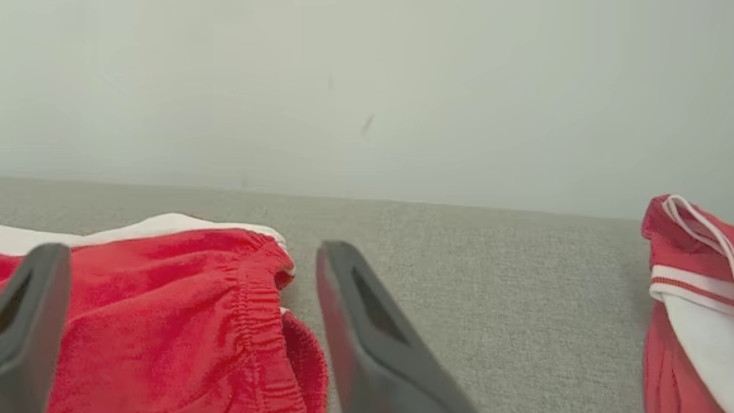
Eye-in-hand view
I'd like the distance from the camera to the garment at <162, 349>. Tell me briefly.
Maybe 0.220 metres.
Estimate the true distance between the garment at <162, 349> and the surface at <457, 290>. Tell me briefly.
About 0.160 metres, straight-line.
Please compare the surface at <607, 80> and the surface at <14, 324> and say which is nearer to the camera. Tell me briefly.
The surface at <14, 324> sits closer.
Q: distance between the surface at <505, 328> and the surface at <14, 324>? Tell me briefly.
The distance is about 0.254 metres.
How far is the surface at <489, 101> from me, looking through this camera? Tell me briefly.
It's about 0.534 metres away.
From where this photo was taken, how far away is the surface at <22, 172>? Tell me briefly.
0.628 metres, roughly.
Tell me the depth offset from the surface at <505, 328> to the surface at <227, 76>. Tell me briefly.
Just about 0.244 metres.
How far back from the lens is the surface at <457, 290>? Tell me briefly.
Depth: 0.328 metres.
